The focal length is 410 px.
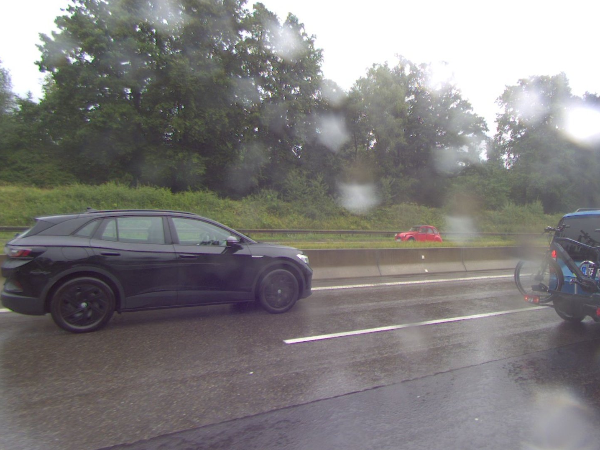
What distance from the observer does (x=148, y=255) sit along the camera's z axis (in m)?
6.05

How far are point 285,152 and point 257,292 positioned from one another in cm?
4245

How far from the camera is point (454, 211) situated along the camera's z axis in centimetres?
5021

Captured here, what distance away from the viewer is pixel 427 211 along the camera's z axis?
157 feet

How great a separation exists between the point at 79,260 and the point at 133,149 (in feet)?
134

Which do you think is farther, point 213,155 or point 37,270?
point 213,155

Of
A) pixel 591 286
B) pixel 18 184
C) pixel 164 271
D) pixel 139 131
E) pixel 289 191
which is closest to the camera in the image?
pixel 591 286

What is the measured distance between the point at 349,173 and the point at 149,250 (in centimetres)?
4871

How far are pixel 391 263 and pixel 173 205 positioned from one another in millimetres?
27119

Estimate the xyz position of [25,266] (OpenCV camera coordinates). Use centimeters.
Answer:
(-339, 50, 551)

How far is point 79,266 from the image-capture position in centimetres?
575

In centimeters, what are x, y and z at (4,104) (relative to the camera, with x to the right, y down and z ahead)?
(-2781, -1102, 4228)

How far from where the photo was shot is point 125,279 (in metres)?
5.96

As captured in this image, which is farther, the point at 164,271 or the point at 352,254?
the point at 352,254

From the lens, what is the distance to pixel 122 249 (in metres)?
5.95

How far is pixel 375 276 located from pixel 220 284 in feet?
20.0

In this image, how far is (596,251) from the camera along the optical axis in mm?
4639

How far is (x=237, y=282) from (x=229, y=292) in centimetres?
19

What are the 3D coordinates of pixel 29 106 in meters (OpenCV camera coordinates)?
(-24.77, -10.52, 40.83)

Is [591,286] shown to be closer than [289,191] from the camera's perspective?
Yes

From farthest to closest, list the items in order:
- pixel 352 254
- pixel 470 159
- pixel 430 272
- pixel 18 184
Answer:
pixel 470 159 → pixel 18 184 → pixel 430 272 → pixel 352 254

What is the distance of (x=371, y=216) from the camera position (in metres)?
43.9

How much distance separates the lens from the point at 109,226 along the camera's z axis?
19.5 feet
